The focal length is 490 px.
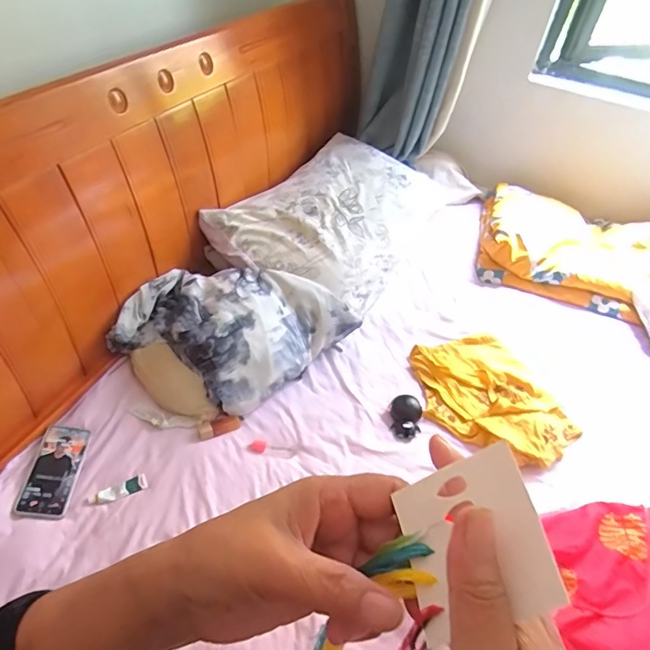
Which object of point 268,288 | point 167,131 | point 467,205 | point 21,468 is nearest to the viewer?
point 21,468

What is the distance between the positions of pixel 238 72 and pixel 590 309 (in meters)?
1.095

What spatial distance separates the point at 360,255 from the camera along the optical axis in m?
1.196

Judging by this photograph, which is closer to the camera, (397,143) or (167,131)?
(167,131)

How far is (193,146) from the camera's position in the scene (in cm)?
126.2

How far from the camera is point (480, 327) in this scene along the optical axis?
51.03 inches

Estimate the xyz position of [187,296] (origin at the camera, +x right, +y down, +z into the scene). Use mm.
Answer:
(-289, -60, 1033)

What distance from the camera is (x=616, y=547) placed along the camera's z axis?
0.855 m

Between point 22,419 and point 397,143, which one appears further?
point 397,143

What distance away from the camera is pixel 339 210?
127.8cm

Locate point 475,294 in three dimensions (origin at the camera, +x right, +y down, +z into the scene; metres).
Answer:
(0.418, -0.084, 1.367)

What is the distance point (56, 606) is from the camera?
0.245 m

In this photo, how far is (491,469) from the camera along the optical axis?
0.679ft

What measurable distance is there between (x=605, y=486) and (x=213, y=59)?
121.2 centimetres

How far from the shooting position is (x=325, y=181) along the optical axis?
4.414 ft

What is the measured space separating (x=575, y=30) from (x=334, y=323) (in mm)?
1227

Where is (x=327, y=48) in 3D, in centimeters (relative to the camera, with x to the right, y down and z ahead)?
(0.8, -82.2, 146.3)

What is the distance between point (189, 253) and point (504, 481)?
3.497 ft

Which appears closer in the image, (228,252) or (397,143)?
(228,252)

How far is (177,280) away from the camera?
3.526 ft

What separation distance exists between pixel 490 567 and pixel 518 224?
4.674 ft

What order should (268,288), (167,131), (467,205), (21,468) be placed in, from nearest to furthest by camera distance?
(21,468) < (268,288) < (167,131) < (467,205)

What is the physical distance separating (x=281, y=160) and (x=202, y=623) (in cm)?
139.2
